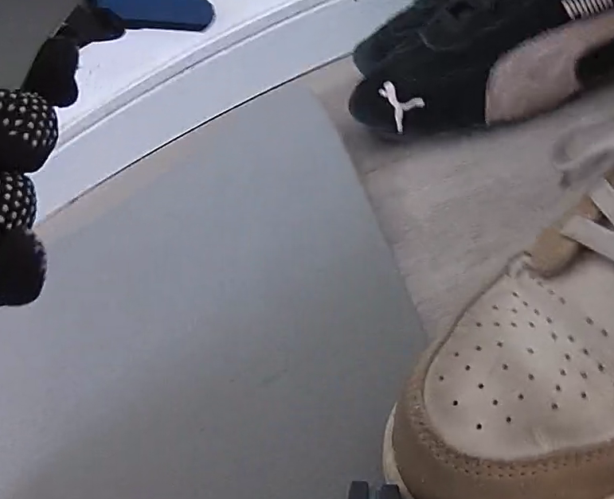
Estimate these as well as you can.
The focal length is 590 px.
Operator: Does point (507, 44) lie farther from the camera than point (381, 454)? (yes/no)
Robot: Yes
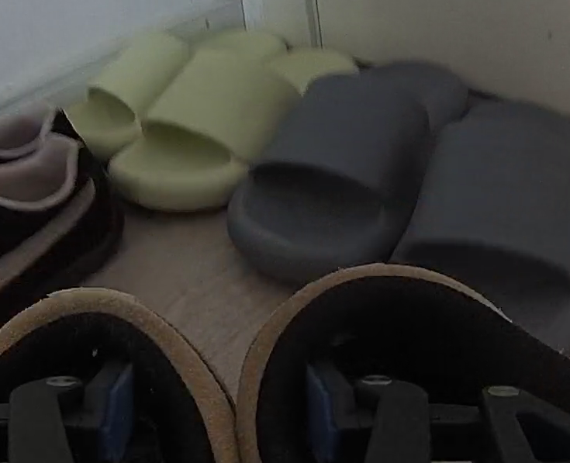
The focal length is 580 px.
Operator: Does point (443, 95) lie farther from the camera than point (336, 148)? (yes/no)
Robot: Yes
